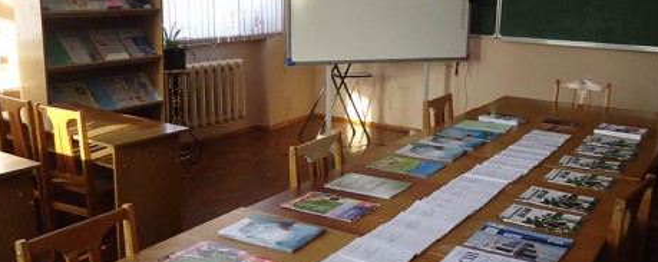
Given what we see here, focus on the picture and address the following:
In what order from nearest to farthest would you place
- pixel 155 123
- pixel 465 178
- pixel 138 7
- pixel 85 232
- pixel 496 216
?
pixel 85 232 < pixel 496 216 < pixel 465 178 < pixel 155 123 < pixel 138 7

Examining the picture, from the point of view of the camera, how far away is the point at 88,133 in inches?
134

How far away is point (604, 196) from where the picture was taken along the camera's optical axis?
7.56 feet

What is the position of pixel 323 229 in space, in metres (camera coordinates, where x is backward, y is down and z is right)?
(-1.97, 0.30, -0.02)

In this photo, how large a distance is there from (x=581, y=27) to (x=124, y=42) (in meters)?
3.70

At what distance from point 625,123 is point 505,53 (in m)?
2.47

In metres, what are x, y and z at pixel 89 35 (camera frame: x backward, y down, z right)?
(-4.56, -0.67, -1.67)

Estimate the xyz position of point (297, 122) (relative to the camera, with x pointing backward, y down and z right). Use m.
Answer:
(-6.98, -0.09, -0.34)

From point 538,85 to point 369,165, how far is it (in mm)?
3562

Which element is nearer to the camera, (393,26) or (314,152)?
(314,152)

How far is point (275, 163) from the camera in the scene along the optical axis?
536 centimetres

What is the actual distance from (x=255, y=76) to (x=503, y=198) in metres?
4.52

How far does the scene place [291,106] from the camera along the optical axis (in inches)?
272

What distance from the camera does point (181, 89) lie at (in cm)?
555

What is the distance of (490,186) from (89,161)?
2005mm

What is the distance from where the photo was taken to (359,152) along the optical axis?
577cm

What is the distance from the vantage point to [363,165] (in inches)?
106

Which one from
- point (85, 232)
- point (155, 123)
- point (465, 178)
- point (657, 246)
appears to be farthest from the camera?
point (155, 123)

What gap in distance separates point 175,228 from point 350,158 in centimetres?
224

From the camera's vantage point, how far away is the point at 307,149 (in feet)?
8.29

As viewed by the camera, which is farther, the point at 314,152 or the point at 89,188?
the point at 89,188

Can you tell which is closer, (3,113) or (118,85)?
(3,113)

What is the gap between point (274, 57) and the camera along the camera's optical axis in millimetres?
6547
